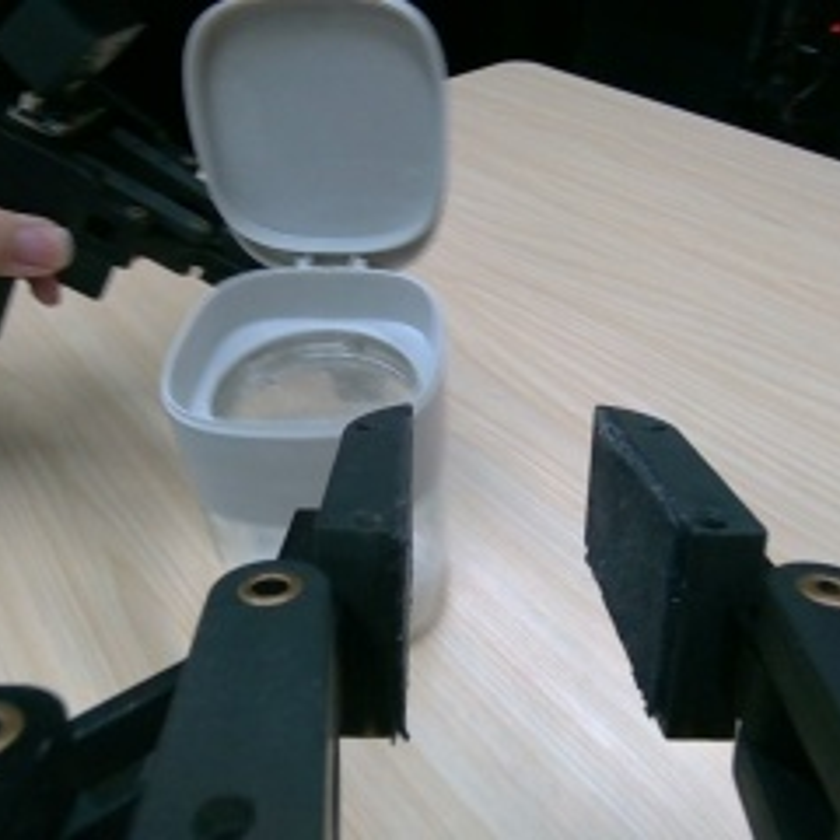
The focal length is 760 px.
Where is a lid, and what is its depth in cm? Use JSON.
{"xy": [316, 78], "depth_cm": 21.9}
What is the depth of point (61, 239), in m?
0.244
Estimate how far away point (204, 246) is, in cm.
26.6
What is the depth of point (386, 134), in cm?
22.8
